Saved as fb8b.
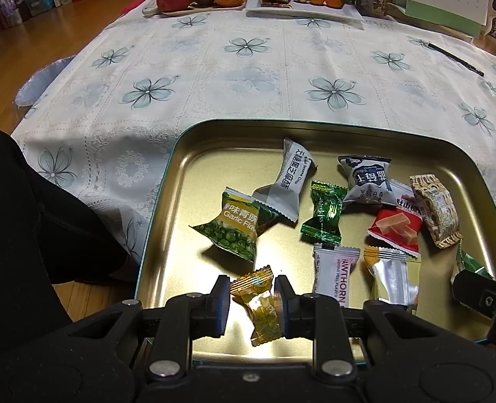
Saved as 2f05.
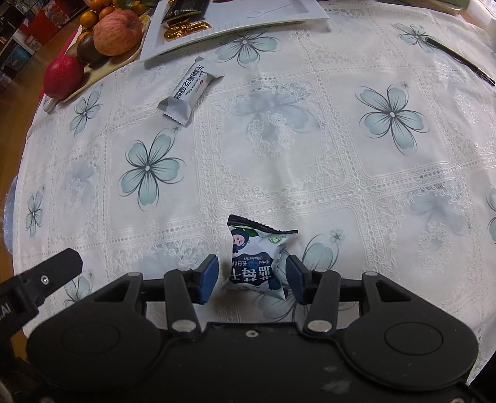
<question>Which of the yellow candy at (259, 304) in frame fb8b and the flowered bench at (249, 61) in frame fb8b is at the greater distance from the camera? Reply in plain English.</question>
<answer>The flowered bench, by depth.</answer>
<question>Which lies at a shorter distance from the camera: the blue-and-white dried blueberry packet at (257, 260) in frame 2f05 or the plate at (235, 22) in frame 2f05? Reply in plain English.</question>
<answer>The blue-and-white dried blueberry packet.</answer>
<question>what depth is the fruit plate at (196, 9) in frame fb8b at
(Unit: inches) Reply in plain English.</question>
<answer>That's 22.8 inches.</answer>
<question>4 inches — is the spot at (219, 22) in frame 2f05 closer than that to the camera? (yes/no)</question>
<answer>No</answer>
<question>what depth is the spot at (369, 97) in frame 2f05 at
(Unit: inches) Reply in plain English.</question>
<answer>The depth is 7.7 inches.</answer>
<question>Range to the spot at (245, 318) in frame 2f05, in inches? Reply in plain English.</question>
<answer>Around 6.8 inches.</answer>
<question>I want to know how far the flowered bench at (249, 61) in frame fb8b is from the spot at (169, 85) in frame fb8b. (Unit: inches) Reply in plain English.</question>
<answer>Approximately 5.0 inches.</answer>
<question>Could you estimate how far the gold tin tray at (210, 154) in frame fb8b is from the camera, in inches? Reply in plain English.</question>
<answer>About 11.3 inches from the camera.</answer>
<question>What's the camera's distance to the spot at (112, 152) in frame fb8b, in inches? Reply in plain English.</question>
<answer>It's about 13.2 inches away.</answer>
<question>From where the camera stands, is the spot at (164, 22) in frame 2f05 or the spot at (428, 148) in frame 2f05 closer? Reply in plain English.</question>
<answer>That would be the spot at (428, 148) in frame 2f05.</answer>
